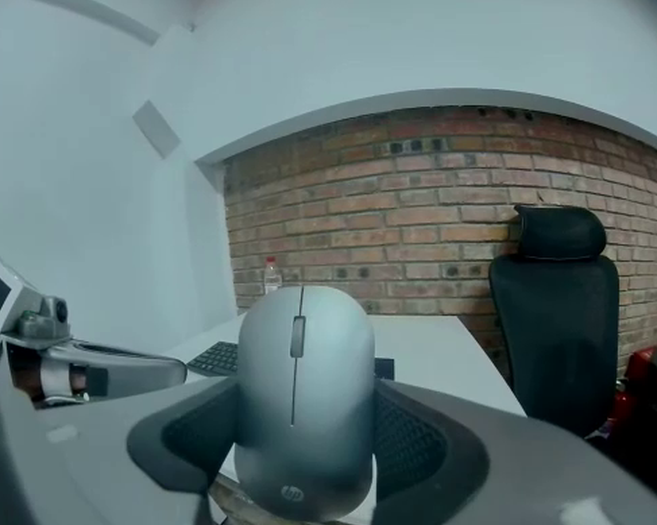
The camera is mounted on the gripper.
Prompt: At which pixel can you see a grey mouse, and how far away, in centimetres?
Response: (305, 396), 6.5cm

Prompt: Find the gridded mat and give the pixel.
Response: I can't find the gridded mat in this picture.

